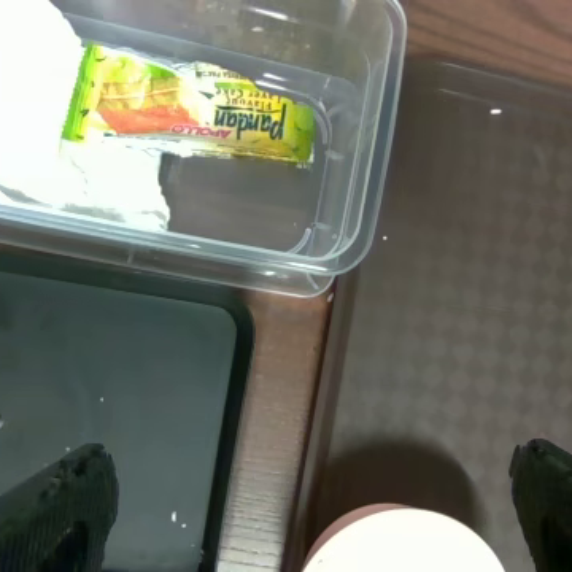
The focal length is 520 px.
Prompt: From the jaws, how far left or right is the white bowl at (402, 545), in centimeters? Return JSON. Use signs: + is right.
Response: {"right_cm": 4.9}

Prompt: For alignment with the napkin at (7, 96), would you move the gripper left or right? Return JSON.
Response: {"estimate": "left"}

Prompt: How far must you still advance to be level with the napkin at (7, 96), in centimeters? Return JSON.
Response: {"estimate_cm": 21.7}

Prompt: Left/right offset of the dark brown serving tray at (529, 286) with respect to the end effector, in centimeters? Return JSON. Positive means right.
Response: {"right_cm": 14.2}

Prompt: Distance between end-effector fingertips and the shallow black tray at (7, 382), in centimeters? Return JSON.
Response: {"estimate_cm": 26.1}

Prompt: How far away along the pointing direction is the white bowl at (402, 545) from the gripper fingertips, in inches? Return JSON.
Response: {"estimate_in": 4.4}

